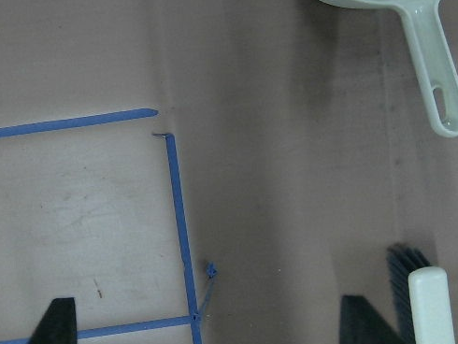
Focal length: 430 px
Question: How far off is the handle at (449, 115) from the hand's fingertips, in m? Round it. Just the number.
Answer: 0.34

